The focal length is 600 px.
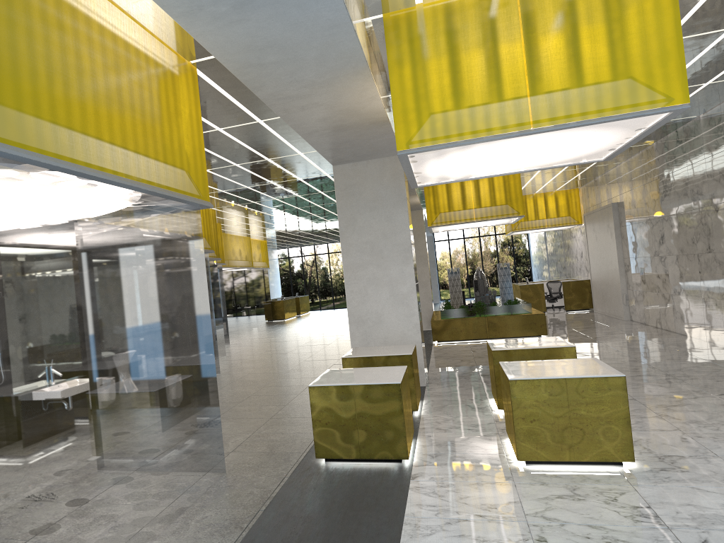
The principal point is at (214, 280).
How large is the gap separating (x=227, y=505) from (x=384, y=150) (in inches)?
353

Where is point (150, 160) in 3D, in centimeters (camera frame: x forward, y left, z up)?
(715, 76, 143)

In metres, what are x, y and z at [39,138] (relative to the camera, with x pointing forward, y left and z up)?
(5.16, 1.50, 1.21)

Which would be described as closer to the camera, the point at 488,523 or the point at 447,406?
the point at 488,523

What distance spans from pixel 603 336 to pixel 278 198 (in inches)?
460

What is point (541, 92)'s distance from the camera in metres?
7.03

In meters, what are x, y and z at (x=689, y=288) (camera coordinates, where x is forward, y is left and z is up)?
(17.17, -13.50, -0.23)

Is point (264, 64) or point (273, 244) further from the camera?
point (273, 244)

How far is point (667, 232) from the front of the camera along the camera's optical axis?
1839 centimetres

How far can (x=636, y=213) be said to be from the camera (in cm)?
2110

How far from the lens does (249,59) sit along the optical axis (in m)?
7.23

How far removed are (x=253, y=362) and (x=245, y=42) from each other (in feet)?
51.1

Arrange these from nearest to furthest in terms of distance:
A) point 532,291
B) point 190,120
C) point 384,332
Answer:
point 190,120 → point 384,332 → point 532,291

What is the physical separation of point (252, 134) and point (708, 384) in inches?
395

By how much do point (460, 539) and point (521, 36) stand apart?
5.67 m

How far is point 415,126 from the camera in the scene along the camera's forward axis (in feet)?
24.7

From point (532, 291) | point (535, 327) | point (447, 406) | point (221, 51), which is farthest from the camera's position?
point (532, 291)

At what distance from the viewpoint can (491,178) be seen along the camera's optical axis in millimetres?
20462

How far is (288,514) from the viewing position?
694 centimetres

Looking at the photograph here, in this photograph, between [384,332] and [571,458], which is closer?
[571,458]

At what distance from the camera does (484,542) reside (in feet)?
18.9

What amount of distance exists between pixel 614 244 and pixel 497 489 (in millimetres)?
20852

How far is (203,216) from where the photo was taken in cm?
1884
